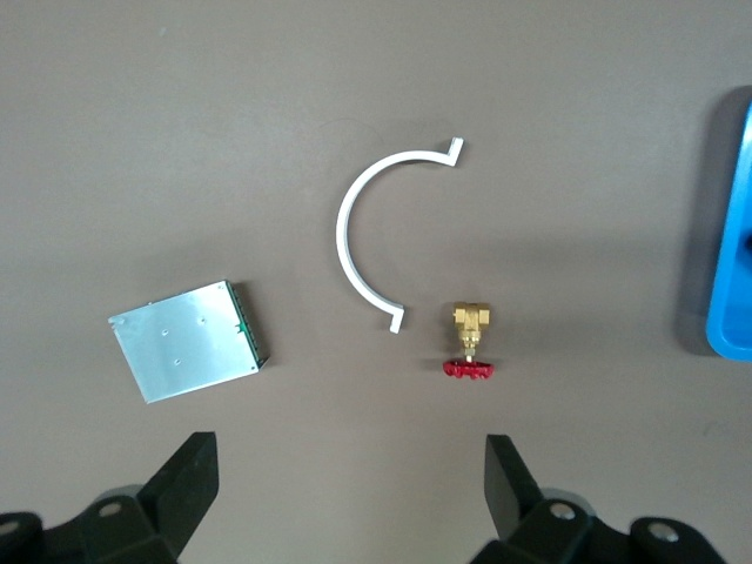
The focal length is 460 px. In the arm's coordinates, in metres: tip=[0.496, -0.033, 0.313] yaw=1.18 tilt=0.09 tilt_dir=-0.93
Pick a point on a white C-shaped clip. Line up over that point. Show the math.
White C-shaped clip: pixel (395, 310)
Going straight down, the gripper lands at: (383, 300)
Offset right in the picture ≈ 0.013 m
Offset up in the picture ≈ -0.010 m
Picture right, in the arm's axes = (cos(yaw), sin(yaw)) = (cos(1.18), sin(1.18)) = (0.381, 0.925)
Picture up, in the arm's axes = (-sin(yaw), cos(yaw)) = (-0.925, 0.381)
Move = offset right · picture right + offset up · picture up = 0.013 · (0.381, 0.925) + (-0.010) · (-0.925, 0.381) = (0.014, 0.008) m
New position = tip + move = (0.496, -0.033) + (0.014, 0.008) = (0.510, -0.025) m
Distance to move = √(0.014² + 0.008²) = 0.016 m
Lined up before moving (within 0.02 m)? 0.016 < 0.02, so yes
